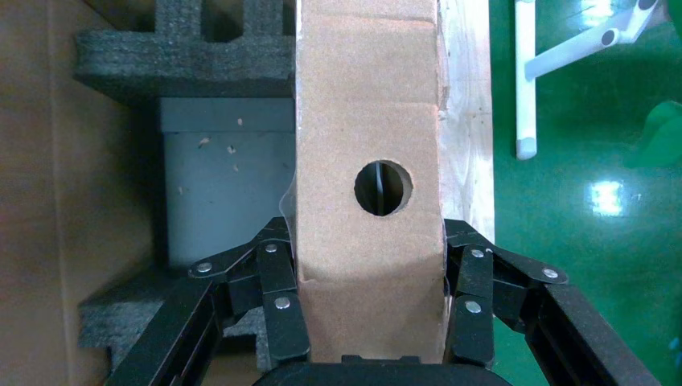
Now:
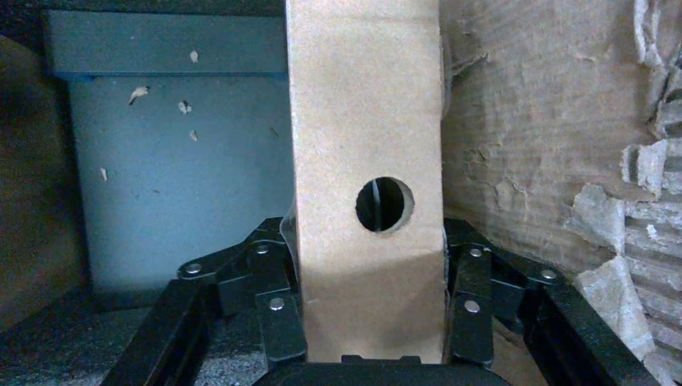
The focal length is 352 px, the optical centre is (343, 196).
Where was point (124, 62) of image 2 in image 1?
[198, 124]
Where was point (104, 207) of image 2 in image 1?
[179, 211]
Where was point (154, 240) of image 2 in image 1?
[208, 233]
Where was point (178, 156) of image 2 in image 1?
[226, 180]
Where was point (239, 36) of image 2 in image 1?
[266, 109]
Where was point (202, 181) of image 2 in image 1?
[239, 196]
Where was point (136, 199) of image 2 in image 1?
[198, 206]
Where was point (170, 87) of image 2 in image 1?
[223, 138]
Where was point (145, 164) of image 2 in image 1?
[206, 185]
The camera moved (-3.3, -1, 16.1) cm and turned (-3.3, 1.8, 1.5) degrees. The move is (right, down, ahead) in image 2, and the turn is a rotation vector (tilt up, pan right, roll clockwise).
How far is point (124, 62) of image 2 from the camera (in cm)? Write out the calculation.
Same point in image 1: (198, 124)
Lens distortion: small
Without the rotation = (198, 124) rotated by (3.3, -1.8, -1.5) degrees = (181, 106)
Shift in x = 181 - 124 = 57 px
Pixels from centre = 181 - 343 = -162 px
Depth = (focal length × move right - pixels from centre × move ahead) / shift = (352 × (-3.3) - (-162) × 16.1) / 57 = (-1161.6 - (-2608.2)) / 57 = 1446.6 / 57 = 25.4 cm
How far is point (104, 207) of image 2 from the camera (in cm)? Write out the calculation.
Same point in image 1: (179, 211)
Lens distortion: small
Without the rotation = (179, 211) rotated by (3.3, -1.8, -1.5) degrees = (166, 195)
Shift in x = 166 - 104 = 62 px
Pixels from centre = 166 - 343 = -177 px
Depth = (focal length × move right - pixels from centre × move ahead) / shift = (352 × (-3.3) - (-177) × 16.1) / 62 = (-1161.6 - (-2849.7)) / 62 = 1688.1 / 62 = 27.2 cm
